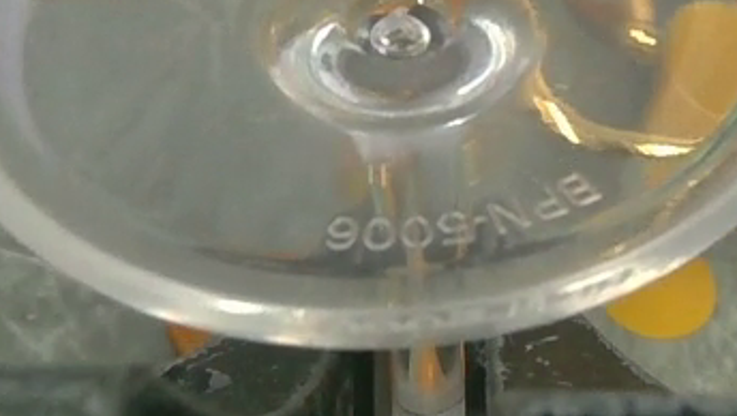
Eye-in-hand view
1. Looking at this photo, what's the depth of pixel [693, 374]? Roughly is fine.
Depth: 486 mm.
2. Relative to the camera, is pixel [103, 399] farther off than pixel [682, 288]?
nope
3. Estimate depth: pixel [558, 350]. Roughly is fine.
Maybe 86 mm.
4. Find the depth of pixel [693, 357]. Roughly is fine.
Maybe 492 mm.
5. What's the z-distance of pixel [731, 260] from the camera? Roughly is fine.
Estimated at 531 mm.
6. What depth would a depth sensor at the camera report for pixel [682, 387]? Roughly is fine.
It's 480 mm away.
